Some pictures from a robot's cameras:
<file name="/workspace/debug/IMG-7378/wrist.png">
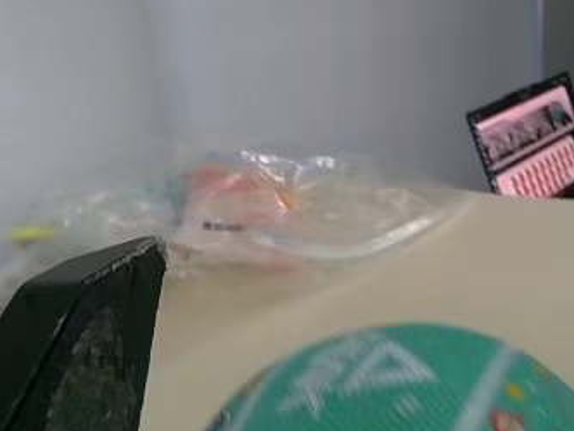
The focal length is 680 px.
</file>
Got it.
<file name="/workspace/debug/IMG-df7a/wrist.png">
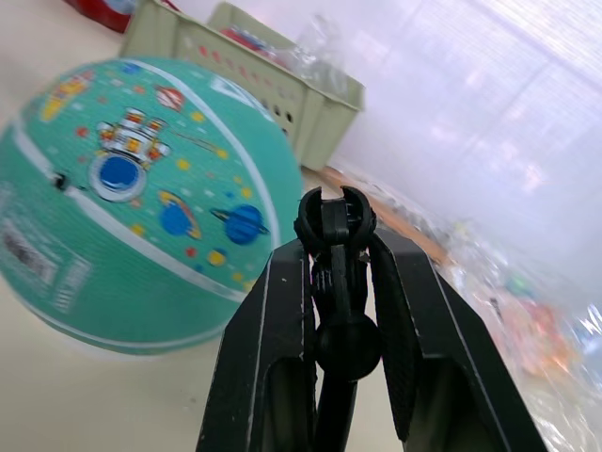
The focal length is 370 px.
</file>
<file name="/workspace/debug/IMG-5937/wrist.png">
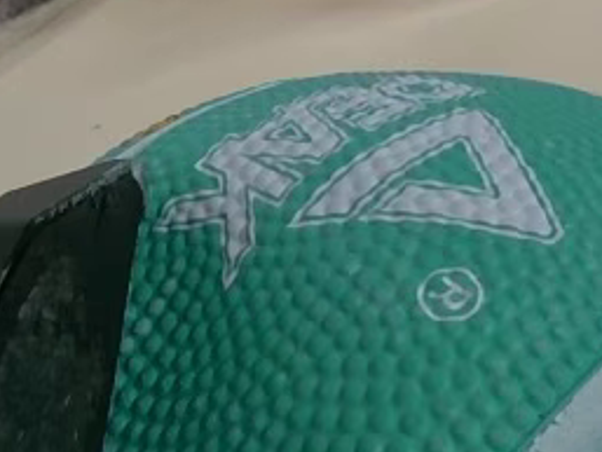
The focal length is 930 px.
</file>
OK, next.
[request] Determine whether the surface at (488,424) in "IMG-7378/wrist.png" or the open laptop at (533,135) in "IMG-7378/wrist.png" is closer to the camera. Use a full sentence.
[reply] Of the two, the surface at (488,424) in "IMG-7378/wrist.png" and the open laptop at (533,135) in "IMG-7378/wrist.png", the one nearest the camera is the surface at (488,424) in "IMG-7378/wrist.png".
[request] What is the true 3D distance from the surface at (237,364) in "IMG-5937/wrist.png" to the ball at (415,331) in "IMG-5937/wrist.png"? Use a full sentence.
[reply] The 3D distance between the surface at (237,364) in "IMG-5937/wrist.png" and the ball at (415,331) in "IMG-5937/wrist.png" comes to 17 mm.
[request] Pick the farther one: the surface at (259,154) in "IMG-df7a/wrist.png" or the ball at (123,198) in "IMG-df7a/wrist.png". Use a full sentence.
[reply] Of the surface at (259,154) in "IMG-df7a/wrist.png" and the ball at (123,198) in "IMG-df7a/wrist.png", the one sitting further away is the surface at (259,154) in "IMG-df7a/wrist.png".
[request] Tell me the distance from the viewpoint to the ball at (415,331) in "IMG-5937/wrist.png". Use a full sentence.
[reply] The ball at (415,331) in "IMG-5937/wrist.png" is at a depth of 84 mm.
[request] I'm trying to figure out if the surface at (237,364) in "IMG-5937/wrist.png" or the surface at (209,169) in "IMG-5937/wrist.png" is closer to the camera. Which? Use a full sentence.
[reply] When the surface at (237,364) in "IMG-5937/wrist.png" and the surface at (209,169) in "IMG-5937/wrist.png" are compared by distance to the camera, the closer is the surface at (237,364) in "IMG-5937/wrist.png".
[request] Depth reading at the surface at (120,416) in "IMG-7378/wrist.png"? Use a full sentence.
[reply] Measured from the camera, the surface at (120,416) in "IMG-7378/wrist.png" is 85 mm away.
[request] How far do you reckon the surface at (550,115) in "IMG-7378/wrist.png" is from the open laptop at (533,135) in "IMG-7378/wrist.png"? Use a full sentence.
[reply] A straight line from the surface at (550,115) in "IMG-7378/wrist.png" to the open laptop at (533,135) in "IMG-7378/wrist.png" would be 73 mm long.
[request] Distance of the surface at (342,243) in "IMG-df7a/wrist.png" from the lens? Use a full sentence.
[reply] From the lens, the surface at (342,243) in "IMG-df7a/wrist.png" is about 90 mm away.
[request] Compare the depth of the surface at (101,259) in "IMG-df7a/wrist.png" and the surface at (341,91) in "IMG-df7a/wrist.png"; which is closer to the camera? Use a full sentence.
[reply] Of the surface at (101,259) in "IMG-df7a/wrist.png" and the surface at (341,91) in "IMG-df7a/wrist.png", nearest the camera position is the surface at (101,259) in "IMG-df7a/wrist.png".
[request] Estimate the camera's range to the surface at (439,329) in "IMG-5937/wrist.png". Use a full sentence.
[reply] The range from the camera to the surface at (439,329) in "IMG-5937/wrist.png" is 84 mm.
